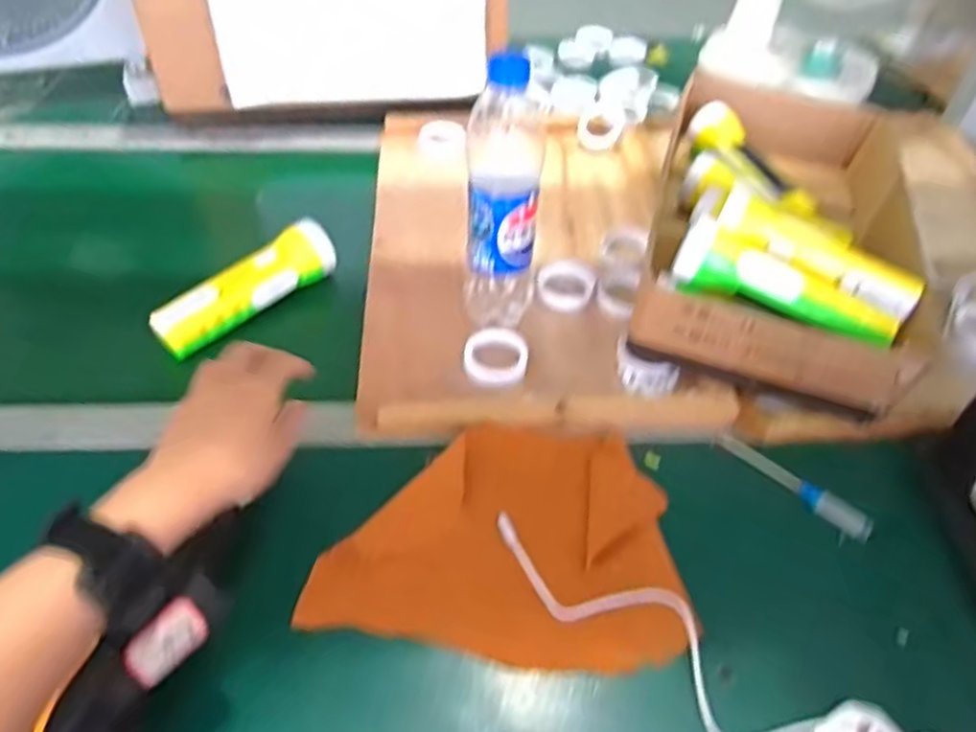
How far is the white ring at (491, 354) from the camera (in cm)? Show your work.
Endpoints: (462, 357), (528, 357)
True size ≈ 5.7 cm
Size in the image = 528 - 462 = 66 px
Focal length ≈ 710 px
Distance from the camera = focal length · true size / size in the image = 710 · 5.7 / 66 = 61.3 cm
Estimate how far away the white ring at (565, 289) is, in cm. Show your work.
Endpoints: (535, 285), (595, 285)
True size ≈ 5.7 cm
Size in the image = 595 - 535 = 60 px
Distance from the camera = focal length · true size / size in the image = 710 · 5.7 / 60 = 67.5 cm
